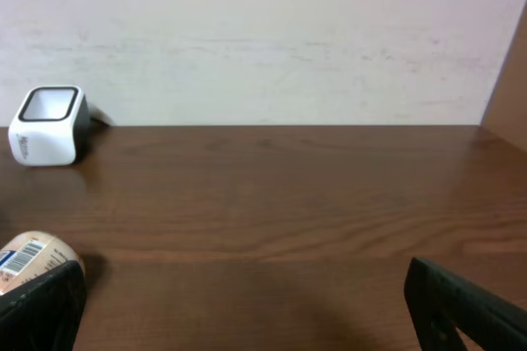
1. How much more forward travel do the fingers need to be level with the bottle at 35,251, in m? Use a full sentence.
The forward offset of the bottle at 35,251 from the gripper's fingertips along the tool axis is 0.116 m.
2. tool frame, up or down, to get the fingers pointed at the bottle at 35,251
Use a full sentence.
For pointing at the bottle at 35,251, the required vertical shift in the gripper frame is down.
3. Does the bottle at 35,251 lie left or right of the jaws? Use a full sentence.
For alignment with the bottle at 35,251, the direction of travel is left.
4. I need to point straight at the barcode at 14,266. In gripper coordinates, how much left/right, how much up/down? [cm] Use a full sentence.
The in-plane displacement from the gripper axis to the barcode at 14,266 amounts to 16.0 cm left and 8.0 cm down.
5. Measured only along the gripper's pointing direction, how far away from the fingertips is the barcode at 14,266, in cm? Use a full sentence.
The approach-axis offset between the TCP and the barcode at 14,266 is 10.1 cm.
